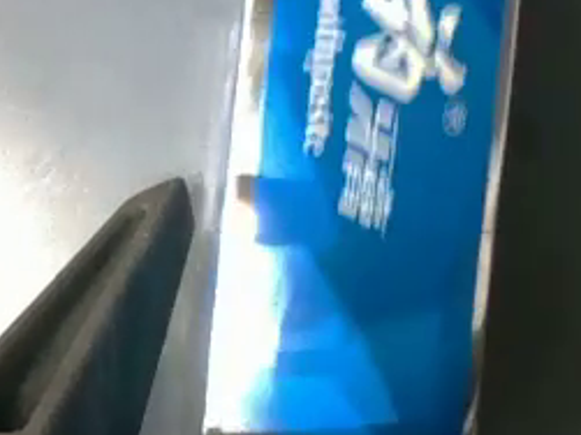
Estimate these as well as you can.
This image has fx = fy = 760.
**Depth of the spot at (24, 59) from the viewer? Answer in cm. Round it. Leave out the unit.**
14

**Say the depth of the spot at (130, 318). Answer in cm. Round it. Leave out the unit.**
11

**How much farther than the spot at (96, 306) is the spot at (179, 135) from the camera? Answer in cm. Round it. Leave out the unit.**
3

**How far does the spot at (130, 318) sit from the spot at (359, 306)? Answer in cm. Round it. Leave out the unit.**
3

**So how far away from us is the spot at (510, 385) in this picture? Answer in cm. Round it. Leave out the unit.**
15

